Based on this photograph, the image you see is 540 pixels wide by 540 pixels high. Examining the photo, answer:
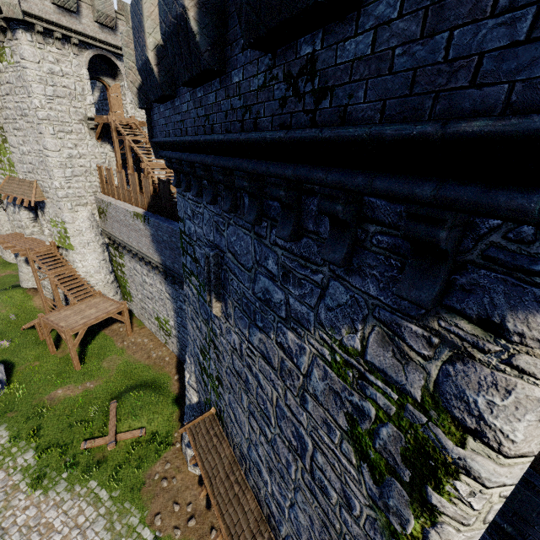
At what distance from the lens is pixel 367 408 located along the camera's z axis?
3258 millimetres

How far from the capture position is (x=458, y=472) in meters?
2.47

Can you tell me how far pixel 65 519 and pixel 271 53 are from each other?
56.5 ft

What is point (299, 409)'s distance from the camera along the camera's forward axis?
4.61 m

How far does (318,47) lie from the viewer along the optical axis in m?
2.34

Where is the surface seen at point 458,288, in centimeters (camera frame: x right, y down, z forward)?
(152, 15, 217)

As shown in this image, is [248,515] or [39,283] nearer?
[248,515]

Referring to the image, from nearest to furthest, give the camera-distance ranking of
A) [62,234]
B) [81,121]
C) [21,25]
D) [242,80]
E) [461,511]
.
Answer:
[461,511] < [242,80] < [21,25] < [81,121] < [62,234]

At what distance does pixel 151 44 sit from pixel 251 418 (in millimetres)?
8412

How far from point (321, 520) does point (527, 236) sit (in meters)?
5.38

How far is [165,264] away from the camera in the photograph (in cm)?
1556

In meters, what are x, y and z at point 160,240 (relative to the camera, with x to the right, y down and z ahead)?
(-6.15, -1.68, 15.19)

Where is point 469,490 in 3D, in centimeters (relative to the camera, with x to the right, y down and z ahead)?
(181, 201, 246)

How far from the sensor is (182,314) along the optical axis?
1692cm

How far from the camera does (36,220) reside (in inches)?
928

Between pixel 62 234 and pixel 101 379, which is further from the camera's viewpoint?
pixel 62 234

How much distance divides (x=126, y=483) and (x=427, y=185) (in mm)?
16639

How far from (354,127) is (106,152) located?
2489cm

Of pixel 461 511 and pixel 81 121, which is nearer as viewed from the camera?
pixel 461 511

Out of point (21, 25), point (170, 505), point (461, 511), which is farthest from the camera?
point (21, 25)

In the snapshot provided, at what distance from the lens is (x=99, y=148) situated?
2077 centimetres

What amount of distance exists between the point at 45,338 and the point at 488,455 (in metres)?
24.1

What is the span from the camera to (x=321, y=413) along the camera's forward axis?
4.08 meters
